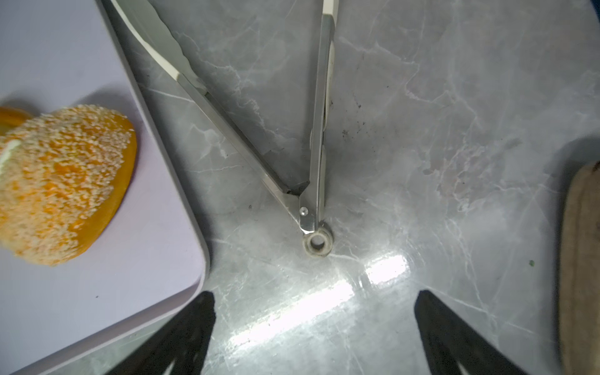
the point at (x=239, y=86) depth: 0.17 metres
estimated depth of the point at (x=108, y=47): 0.17 metres
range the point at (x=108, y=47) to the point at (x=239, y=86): 0.11 metres
